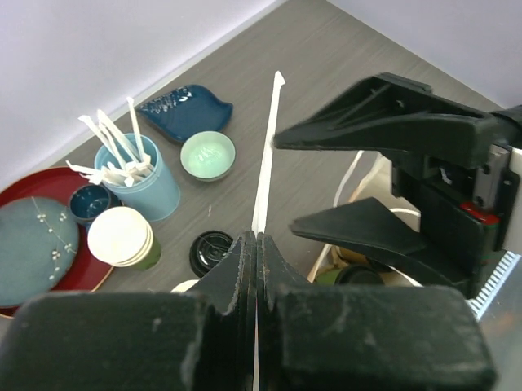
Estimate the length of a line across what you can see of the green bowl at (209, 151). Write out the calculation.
Actual size ≈ 11.0 cm
Edge pixels: (180, 156), (235, 156)
Size in pixels = 235 - 180 = 55 px
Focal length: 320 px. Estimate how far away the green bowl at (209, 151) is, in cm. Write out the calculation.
Distance from the camera = focal length · actual size / size in pixels = 320 · 11.0 / 55 = 64.0 cm
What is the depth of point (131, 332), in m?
0.032
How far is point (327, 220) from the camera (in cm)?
24.6
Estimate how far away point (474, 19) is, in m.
0.729
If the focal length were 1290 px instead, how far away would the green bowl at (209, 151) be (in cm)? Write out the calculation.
Distance from the camera = focal length · actual size / size in pixels = 1290 · 11.0 / 55 = 258.0 cm
